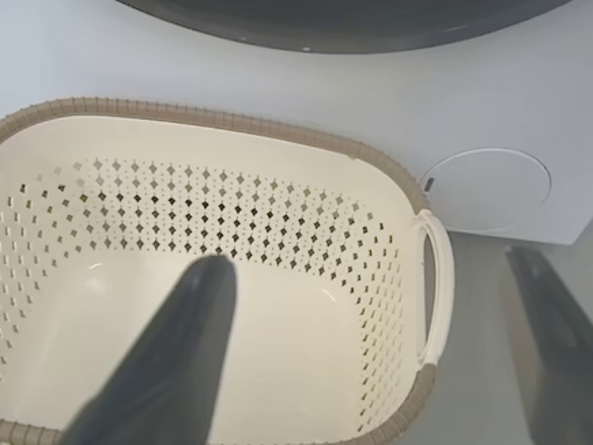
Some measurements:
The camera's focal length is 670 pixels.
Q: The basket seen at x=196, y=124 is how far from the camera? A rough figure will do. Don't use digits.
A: Forty-five centimetres.
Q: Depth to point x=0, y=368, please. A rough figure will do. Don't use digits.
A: Forty-six centimetres.
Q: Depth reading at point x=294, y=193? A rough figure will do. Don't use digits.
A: Forty-eight centimetres.
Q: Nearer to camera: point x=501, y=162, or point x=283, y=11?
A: Point x=283, y=11.
